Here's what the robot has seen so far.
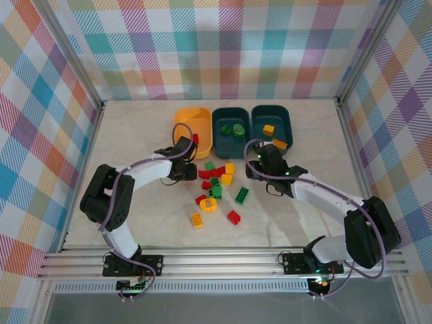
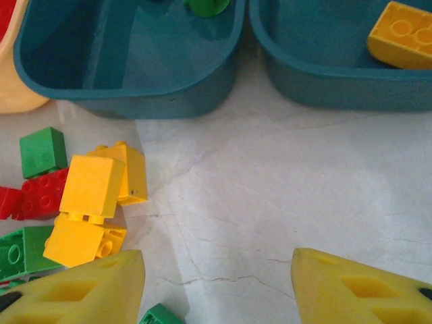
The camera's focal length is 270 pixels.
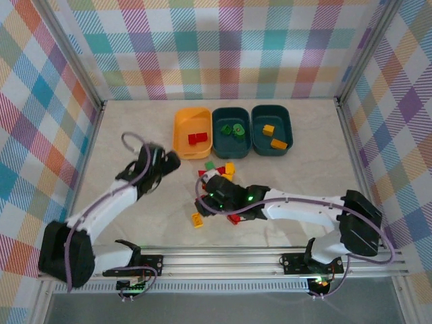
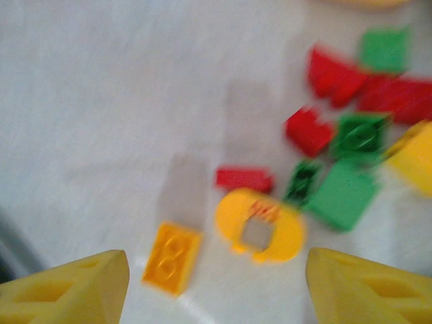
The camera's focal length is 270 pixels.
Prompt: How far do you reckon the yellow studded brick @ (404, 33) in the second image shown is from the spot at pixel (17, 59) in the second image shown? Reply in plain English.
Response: Best guess: 10.5 inches.

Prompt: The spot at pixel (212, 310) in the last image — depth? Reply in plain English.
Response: Close to 8.0 inches.

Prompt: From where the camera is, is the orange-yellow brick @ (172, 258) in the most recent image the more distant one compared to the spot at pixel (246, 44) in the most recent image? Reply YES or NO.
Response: NO

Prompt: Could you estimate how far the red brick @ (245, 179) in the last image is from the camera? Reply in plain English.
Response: I'd estimate 7.5 inches.

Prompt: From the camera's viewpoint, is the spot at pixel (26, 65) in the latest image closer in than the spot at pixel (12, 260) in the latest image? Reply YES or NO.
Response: NO

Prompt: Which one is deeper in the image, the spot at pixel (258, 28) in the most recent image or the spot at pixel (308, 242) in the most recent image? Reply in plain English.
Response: The spot at pixel (258, 28) in the most recent image is farther.

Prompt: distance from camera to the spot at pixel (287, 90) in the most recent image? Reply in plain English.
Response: The camera is 9.2 inches from the spot at pixel (287, 90) in the most recent image.

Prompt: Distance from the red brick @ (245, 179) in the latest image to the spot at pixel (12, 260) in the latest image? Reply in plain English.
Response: 9.5 inches

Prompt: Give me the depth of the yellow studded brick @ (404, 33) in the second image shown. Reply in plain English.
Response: About 7.1 inches.

